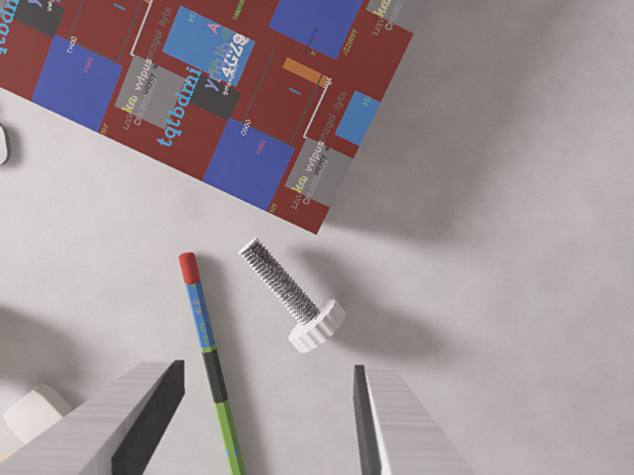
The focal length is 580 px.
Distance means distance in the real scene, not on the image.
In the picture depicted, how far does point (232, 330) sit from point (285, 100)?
0.120 meters

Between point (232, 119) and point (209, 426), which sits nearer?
point (232, 119)

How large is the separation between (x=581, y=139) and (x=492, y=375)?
0.123m

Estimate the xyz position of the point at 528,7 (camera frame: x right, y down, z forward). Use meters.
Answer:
(0.094, -0.103, 0.257)

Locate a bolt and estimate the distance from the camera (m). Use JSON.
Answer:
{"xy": [295, 300], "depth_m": 0.268}

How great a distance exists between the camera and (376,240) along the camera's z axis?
0.280 m

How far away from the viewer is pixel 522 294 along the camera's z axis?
0.928 feet

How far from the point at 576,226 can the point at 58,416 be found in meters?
0.272

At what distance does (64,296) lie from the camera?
290 millimetres

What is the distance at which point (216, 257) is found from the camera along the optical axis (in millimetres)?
284

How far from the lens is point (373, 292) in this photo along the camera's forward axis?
0.285 meters

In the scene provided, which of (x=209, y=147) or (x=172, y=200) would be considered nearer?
(x=209, y=147)

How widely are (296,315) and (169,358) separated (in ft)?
0.246

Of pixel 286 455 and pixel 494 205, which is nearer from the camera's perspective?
pixel 494 205

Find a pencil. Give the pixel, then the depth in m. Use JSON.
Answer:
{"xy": [211, 361], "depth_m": 0.287}

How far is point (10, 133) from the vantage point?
0.901ft

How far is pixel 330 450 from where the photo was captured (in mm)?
302

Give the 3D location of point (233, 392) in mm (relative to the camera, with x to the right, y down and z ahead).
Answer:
(-43, 80, 298)

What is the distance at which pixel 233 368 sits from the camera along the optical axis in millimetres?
295
